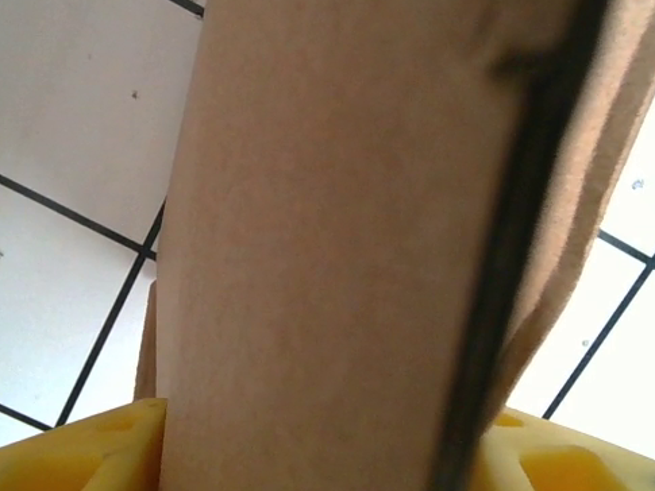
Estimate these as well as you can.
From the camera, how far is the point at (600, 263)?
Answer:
Somewhere near 24.2 centimetres.
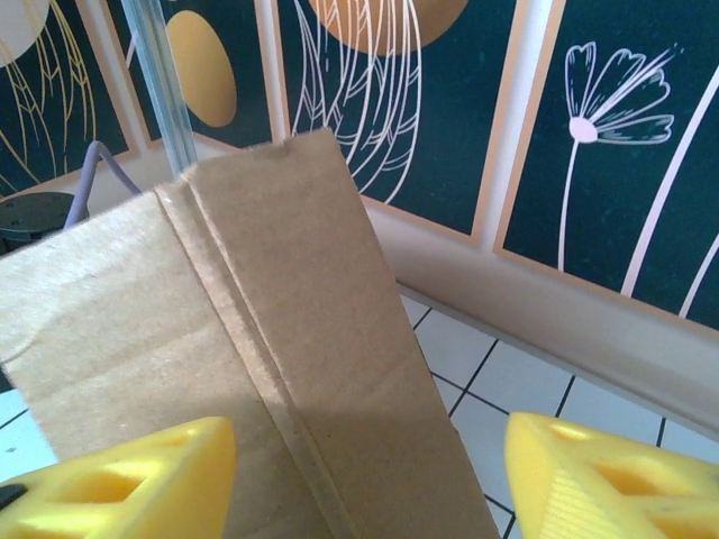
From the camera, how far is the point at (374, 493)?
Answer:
Somewhere near 12.1 centimetres.
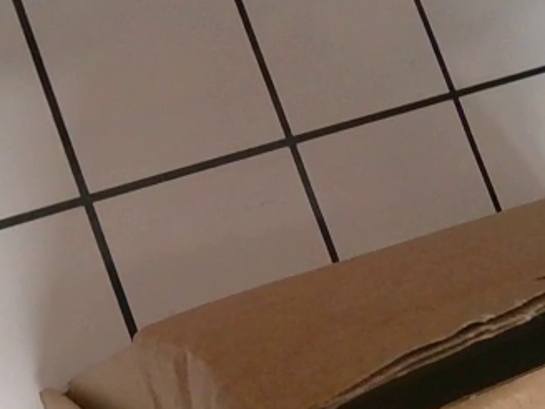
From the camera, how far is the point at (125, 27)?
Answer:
Somewhere near 29.4 centimetres.
